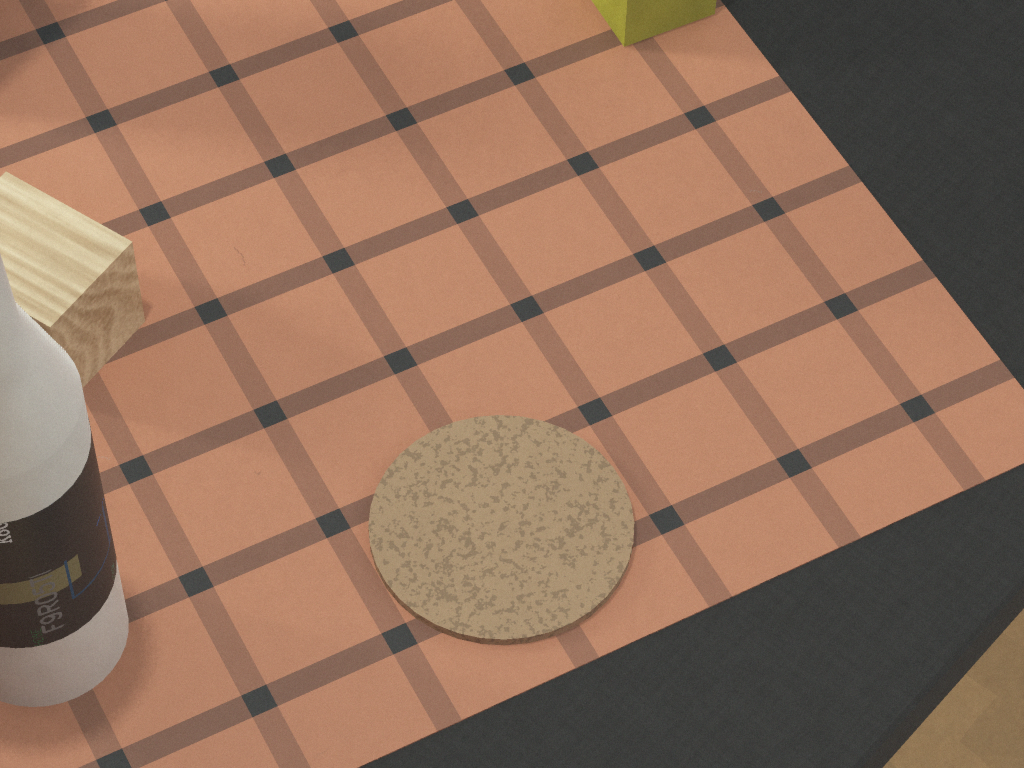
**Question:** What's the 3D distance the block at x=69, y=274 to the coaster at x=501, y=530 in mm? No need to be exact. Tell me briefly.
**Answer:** About 180 millimetres apart.

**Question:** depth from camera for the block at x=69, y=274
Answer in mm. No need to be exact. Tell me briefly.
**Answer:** Around 956 millimetres.

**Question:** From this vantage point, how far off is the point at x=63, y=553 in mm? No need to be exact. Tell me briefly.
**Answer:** The depth is 842 millimetres.

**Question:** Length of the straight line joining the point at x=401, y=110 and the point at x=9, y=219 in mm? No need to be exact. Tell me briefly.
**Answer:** 176 millimetres or so.

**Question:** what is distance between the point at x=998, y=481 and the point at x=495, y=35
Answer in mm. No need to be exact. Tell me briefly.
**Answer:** Around 284 millimetres.

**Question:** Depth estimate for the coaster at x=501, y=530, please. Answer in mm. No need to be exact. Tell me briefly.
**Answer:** Somewhere near 947 millimetres.

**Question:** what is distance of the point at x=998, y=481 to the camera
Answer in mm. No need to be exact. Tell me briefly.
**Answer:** 968 millimetres or so.

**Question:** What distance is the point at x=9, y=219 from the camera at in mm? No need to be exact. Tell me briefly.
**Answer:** Somewhere near 970 millimetres.

